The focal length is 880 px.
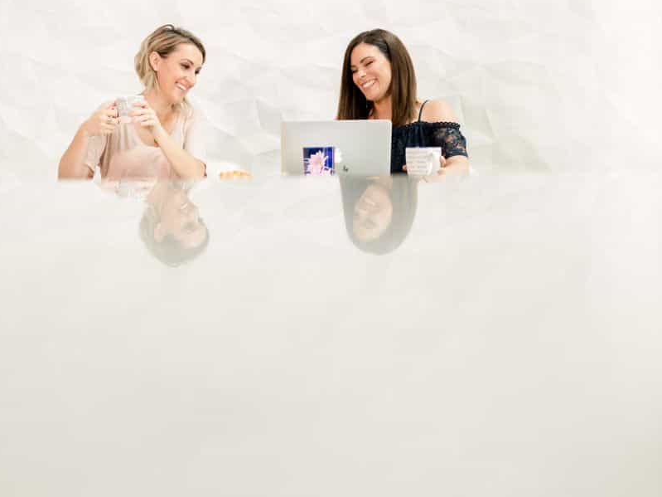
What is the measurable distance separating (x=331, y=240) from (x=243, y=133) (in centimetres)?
383

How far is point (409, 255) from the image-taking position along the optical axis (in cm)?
47

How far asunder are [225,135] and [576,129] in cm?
175

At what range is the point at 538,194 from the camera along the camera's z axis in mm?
1135

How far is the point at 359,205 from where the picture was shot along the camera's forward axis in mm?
843

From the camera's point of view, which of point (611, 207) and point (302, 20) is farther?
point (302, 20)

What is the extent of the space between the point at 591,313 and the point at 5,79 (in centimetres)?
428

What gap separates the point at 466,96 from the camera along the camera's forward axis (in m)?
4.38

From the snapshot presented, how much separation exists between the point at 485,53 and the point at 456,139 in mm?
1002

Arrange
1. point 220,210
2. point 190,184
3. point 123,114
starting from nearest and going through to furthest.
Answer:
point 220,210
point 190,184
point 123,114

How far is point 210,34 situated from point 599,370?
4.19 meters

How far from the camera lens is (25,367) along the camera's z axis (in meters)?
0.23

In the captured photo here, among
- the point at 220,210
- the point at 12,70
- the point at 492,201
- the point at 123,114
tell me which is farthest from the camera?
the point at 12,70

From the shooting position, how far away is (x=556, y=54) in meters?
4.42

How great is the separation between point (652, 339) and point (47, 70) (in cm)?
428

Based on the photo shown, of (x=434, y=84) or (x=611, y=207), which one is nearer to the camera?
(x=611, y=207)

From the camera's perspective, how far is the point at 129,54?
422 centimetres

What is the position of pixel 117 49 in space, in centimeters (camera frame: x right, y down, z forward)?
(-105, -98, 420)

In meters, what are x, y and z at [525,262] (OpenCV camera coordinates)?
(0.10, 0.01, 0.45)

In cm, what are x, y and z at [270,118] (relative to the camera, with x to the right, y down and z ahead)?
(-30, -64, 430)

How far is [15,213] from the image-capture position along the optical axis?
2.77 ft

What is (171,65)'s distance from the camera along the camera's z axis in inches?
143
